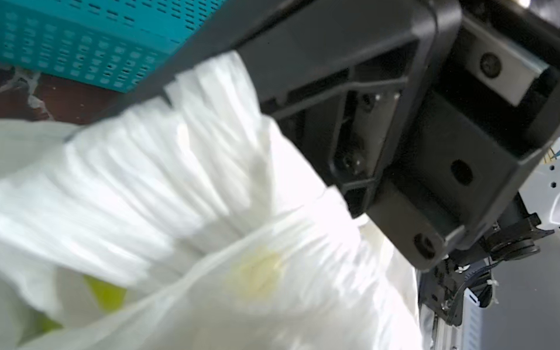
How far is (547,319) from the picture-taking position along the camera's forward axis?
59.9 centimetres

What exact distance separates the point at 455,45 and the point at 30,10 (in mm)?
260

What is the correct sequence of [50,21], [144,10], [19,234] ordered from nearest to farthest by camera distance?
[19,234], [50,21], [144,10]

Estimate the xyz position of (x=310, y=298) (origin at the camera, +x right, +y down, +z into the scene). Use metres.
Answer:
(0.006, 0.021, 0.074)

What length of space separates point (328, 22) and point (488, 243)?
1.454ft

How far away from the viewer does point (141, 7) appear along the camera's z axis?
1.427 feet

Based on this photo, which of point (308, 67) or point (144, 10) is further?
point (144, 10)

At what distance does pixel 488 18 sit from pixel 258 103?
2.30 inches

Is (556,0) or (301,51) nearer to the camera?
(301,51)

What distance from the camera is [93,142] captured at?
73 millimetres

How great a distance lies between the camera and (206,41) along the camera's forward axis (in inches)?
3.37

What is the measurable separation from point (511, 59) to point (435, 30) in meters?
0.020

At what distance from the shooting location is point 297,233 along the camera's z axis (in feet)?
0.240

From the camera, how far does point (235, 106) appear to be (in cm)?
7.3

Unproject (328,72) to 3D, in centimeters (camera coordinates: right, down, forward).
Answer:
(1.0, -1.9, 7.8)

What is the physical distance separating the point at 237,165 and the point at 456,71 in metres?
0.060

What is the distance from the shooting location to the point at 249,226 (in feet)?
0.250

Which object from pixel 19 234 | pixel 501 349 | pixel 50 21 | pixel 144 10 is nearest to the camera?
pixel 19 234

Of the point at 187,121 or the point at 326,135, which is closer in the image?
the point at 187,121

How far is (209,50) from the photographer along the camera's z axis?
3.33 inches

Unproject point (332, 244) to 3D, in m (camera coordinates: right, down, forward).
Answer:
(0.010, 0.012, 0.073)

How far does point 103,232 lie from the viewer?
0.244ft
